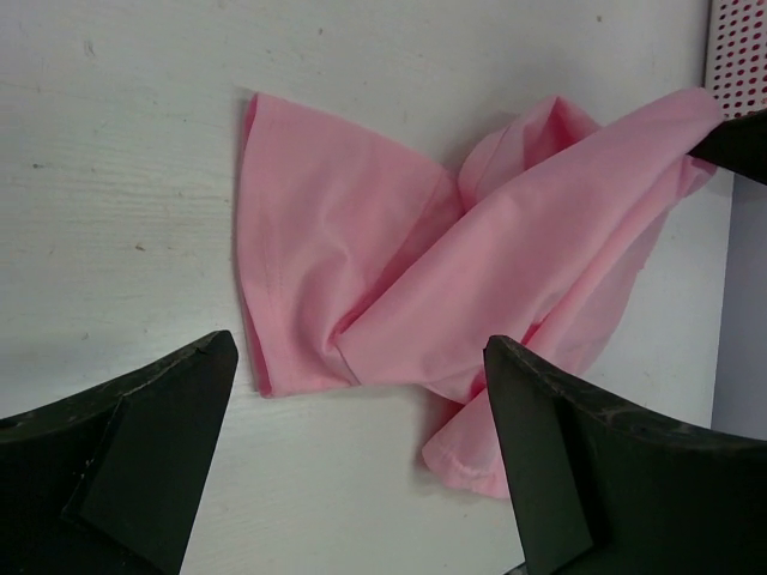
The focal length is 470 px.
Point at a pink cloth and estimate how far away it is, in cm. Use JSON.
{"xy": [385, 264], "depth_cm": 28.5}
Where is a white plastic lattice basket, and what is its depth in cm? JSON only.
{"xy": [736, 62], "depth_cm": 51.5}
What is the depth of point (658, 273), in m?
0.530
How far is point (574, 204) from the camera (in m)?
0.264
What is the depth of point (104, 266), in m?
0.197
